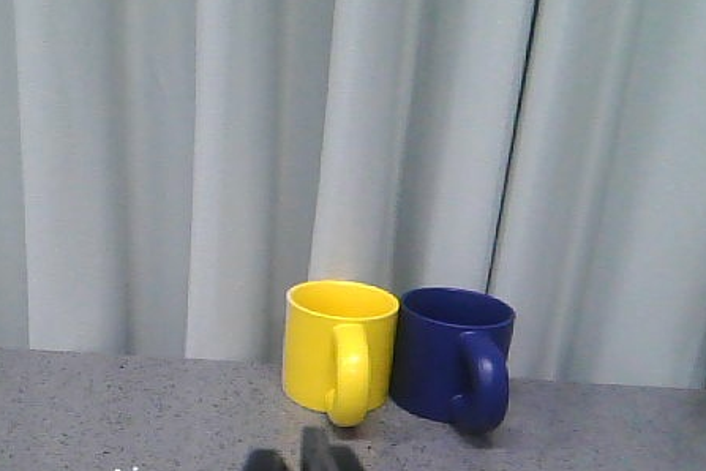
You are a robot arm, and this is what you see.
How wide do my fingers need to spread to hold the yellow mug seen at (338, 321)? 8.4 centimeters.
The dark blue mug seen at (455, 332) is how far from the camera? 56.9 centimeters.
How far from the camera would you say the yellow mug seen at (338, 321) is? 57.1 centimeters.
